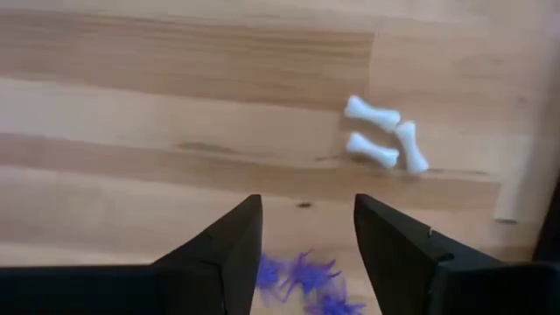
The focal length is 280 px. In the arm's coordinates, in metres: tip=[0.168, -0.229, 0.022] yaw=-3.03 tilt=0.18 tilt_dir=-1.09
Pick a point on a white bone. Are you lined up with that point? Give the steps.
White bone: pixel (383, 117)
Where the gripper would land: (310, 180)
Offset right in the image ≈ 0.035 m
Offset up in the image ≈ 0.031 m
Image right, in the arm's axes = (cos(yaw), sin(yaw)) = (cos(-3.03), sin(-3.03)) = (-0.994, -0.111)
Image up, in the arm's axes = (-sin(yaw), cos(yaw)) = (0.111, -0.994)
Move = offset right * image right + offset up * image up = 0.035 * (-0.994, -0.111) + 0.031 * (0.111, -0.994) = (-0.031, -0.035) m
Target = tip + move = (0.168, -0.229) + (-0.031, -0.035) = (0.137, -0.264) m
Distance to move = sqrt((-0.031)^2 + (-0.035)^2) = 0.047 m
Lined up (within 0.02 m)? 0.047 >= 0.02, so no
